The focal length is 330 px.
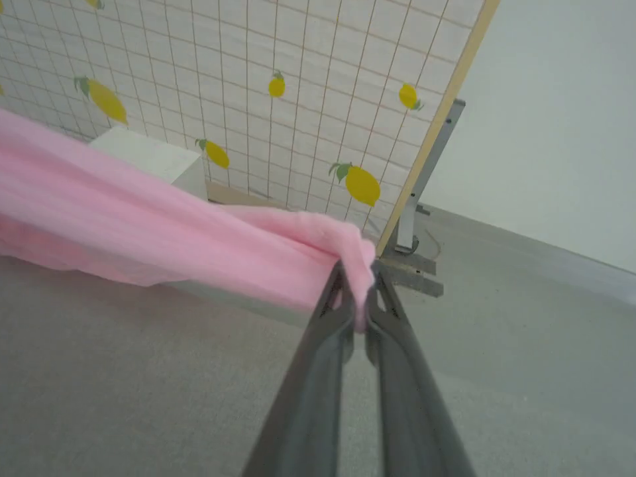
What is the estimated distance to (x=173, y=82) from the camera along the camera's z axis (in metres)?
0.660

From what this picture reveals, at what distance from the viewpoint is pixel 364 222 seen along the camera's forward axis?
0.747 metres

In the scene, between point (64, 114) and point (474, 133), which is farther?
point (64, 114)

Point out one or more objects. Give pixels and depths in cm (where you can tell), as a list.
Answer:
- garment [122,219]
- plain white wall [618,132]: 61.5 cm
- metal stand [408,217]

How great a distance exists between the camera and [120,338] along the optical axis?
26.8cm

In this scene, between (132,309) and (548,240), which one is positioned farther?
(548,240)

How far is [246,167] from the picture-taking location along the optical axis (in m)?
0.757

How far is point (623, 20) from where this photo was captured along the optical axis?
1.636ft

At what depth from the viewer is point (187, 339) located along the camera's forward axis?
0.910 ft

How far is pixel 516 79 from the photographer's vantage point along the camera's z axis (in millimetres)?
615

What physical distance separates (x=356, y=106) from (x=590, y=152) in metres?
0.542

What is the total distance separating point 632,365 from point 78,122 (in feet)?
4.926

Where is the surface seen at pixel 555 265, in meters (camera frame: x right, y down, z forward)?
(0.715, 0.082, 0.919)

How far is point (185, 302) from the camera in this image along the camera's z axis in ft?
1.006

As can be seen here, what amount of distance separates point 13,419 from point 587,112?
0.924m

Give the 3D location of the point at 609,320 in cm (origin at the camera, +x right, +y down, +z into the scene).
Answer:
(81.0, 23.1, 82.6)

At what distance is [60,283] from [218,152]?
0.511 meters

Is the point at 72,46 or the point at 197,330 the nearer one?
the point at 197,330
